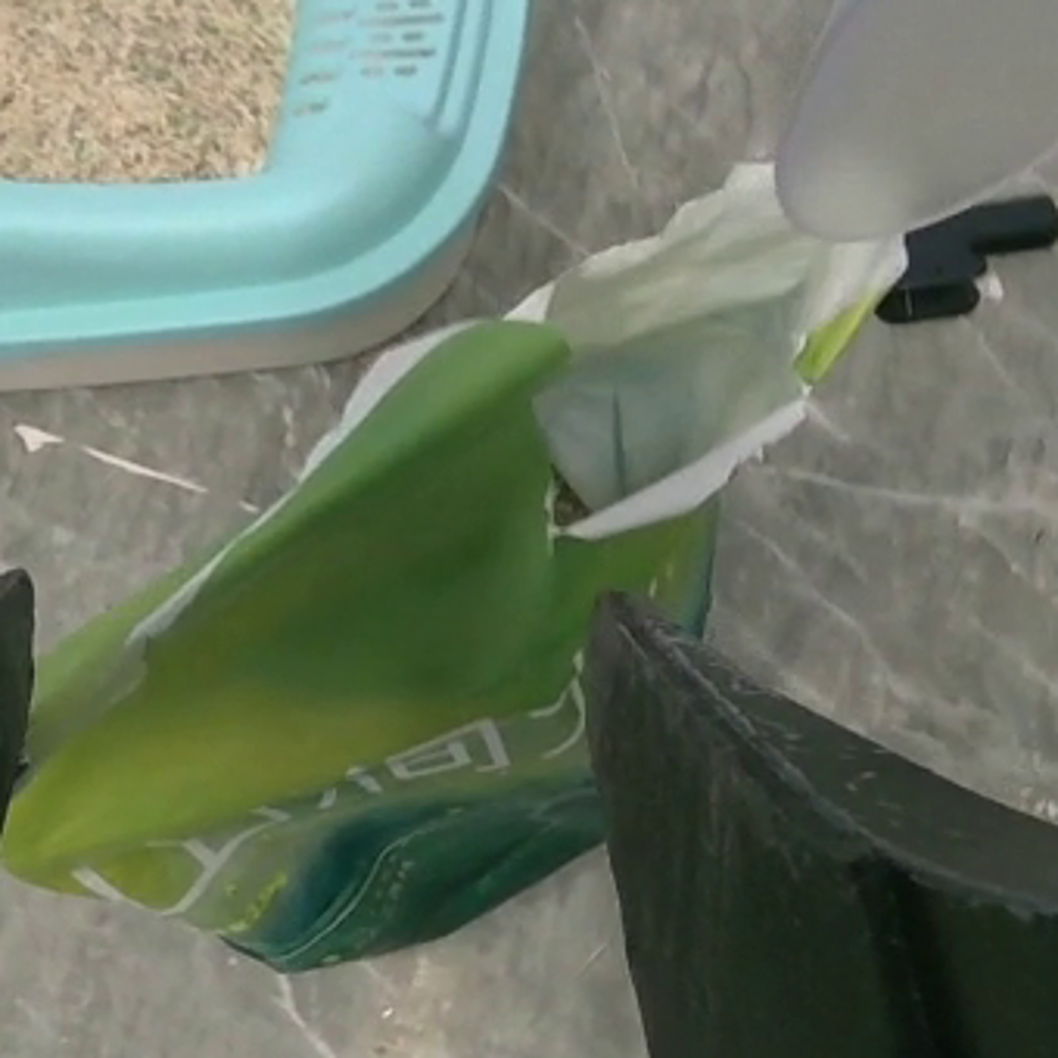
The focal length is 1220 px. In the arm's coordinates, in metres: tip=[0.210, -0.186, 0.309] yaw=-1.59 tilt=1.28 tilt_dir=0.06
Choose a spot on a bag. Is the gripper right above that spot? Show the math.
Bag: at (309, 751)
Going straight down, the gripper lands at: (460, 762)
Gap right in the picture ≈ -0.025 m
Gap up in the picture ≈ -0.001 m
Picture right, in the arm's axes = (cos(yaw), sin(yaw)) = (cos(-1.59), sin(-1.59)) = (-0.019, -1.000)
Picture up, in the arm's axes = (-sin(yaw), cos(yaw)) = (1.000, -0.019)
Move = gap right × picture right + gap up × picture up = -0.025 × (-0.019, -1.000) + (-0.001) × (1.000, -0.019) = (-0.001, 0.025) m
Goal = tip + move = (0.210, -0.186) + (-0.001, 0.025) = (0.209, -0.161) m
Length of the move = √((-0.001)² + 0.025²) = 0.025 m
Lined up (within 0.02 m)? 0.025 ≥ 0.02, so no
